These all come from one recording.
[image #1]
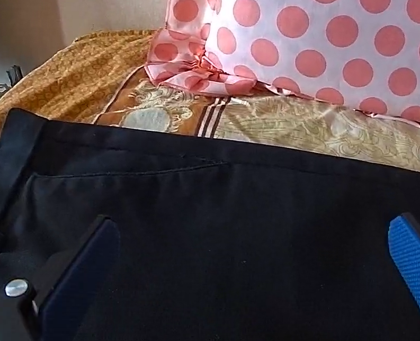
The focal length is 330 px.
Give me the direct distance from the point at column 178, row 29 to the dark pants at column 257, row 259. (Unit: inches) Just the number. 10.8
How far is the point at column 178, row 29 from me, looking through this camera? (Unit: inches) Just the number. 13.6
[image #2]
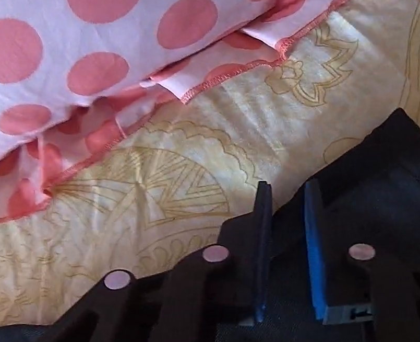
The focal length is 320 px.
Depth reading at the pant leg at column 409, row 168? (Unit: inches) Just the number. 4.4
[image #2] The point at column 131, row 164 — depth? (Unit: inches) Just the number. 6.2
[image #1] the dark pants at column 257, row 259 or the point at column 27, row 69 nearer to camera dark pants at column 257, row 259
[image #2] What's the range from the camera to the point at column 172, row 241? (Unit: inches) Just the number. 5.5
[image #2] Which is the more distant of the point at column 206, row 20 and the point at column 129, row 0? point at column 206, row 20
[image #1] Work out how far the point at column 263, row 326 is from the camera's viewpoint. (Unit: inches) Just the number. 5.9
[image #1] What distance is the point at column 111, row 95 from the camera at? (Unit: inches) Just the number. 12.3
